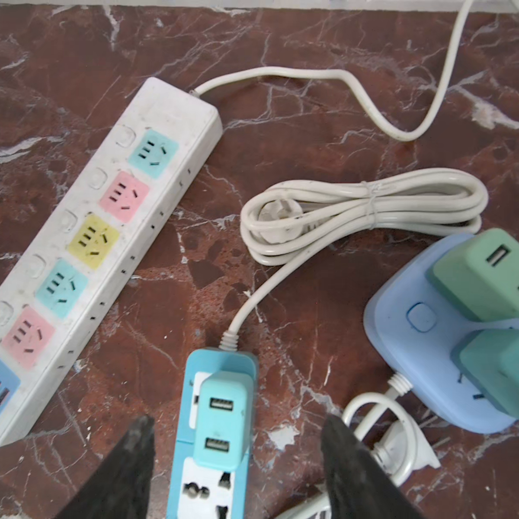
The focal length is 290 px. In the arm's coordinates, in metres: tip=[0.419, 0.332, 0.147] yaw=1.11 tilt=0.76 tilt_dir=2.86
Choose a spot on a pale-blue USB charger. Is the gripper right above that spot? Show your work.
Pale-blue USB charger: pixel (222, 422)
Spot straight below the gripper: (250, 398)
Offset right in the picture ≈ -0.015 m
Offset up in the picture ≈ -0.011 m
Picture right, in the arm's axes = (cos(yaw), sin(yaw)) = (cos(1.11), sin(1.11)) = (0.445, 0.896)
Picture up, in the arm's axes = (-sin(yaw), cos(yaw)) = (-0.896, 0.445)
Move = offset right × picture right + offset up × picture up = -0.015 × (0.445, 0.896) + (-0.011) × (-0.896, 0.445) = (0.003, -0.018) m
New position = tip + move = (0.419, 0.332) + (0.003, -0.018) = (0.422, 0.314) m
Distance to move = √(0.003² + (-0.018)²) = 0.018 m
Lined up (within 0.02 m)? 0.018 < 0.02, so yes
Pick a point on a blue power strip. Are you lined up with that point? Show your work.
Blue power strip: pixel (219, 362)
Spot straight below the gripper: (250, 398)
Offset right in the picture ≈ -0.025 m
Offset up in the picture ≈ 0.015 m
Picture right, in the arm's axes = (cos(yaw), sin(yaw)) = (cos(1.11), sin(1.11)) = (0.445, 0.896)
Picture up, in the arm's axes = (-sin(yaw), cos(yaw)) = (-0.896, 0.445)
Move = offset right × picture right + offset up × picture up = -0.025 × (0.445, 0.896) + 0.015 × (-0.896, 0.445) = (-0.025, -0.016) m
New position = tip + move = (0.419, 0.332) + (-0.025, -0.016) = (0.394, 0.316) m
Distance to move = √((-0.025)² + (-0.016)²) = 0.030 m
Lined up (within 0.02 m)? 0.030 ≥ 0.02, so no
